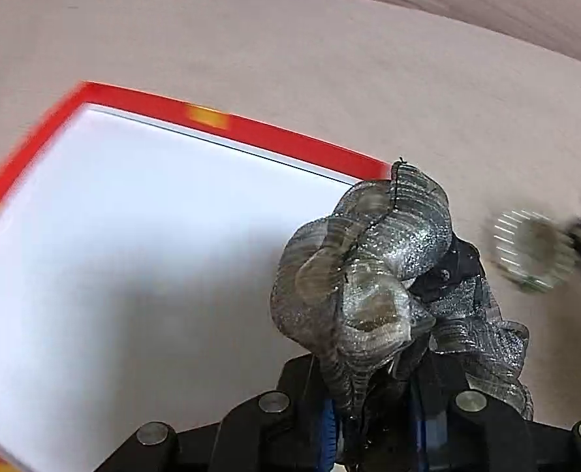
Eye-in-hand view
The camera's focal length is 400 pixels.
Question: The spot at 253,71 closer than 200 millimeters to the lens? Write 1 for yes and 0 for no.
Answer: 0

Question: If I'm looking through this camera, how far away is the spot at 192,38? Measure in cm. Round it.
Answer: 38

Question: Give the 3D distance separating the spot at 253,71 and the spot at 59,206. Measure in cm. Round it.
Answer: 21

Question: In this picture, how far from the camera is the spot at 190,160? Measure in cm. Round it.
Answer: 27

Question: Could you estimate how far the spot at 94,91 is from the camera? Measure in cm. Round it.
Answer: 30

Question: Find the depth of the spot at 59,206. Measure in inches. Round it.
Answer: 10

